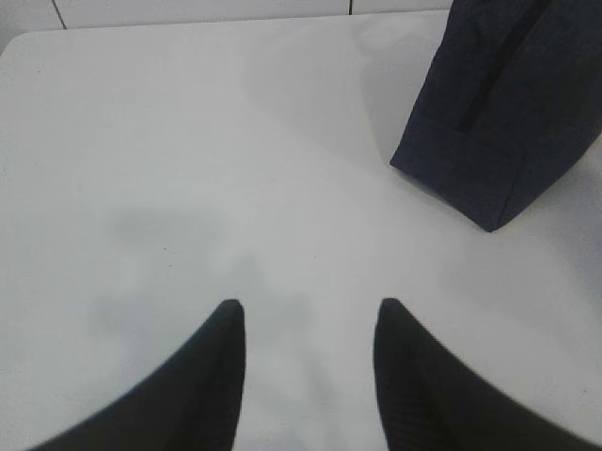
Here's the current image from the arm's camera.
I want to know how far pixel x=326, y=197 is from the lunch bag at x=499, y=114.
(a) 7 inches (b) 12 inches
(a) 7 inches
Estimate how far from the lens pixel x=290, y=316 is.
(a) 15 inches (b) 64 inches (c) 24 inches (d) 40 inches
(a) 15 inches
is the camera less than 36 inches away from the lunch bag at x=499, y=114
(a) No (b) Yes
(b) Yes
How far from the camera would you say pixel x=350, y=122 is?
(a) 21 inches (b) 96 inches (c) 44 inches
(a) 21 inches
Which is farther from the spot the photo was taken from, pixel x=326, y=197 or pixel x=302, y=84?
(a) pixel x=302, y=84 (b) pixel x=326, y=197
(a) pixel x=302, y=84
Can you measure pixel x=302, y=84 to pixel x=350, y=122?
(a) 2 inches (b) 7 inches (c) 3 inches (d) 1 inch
(c) 3 inches
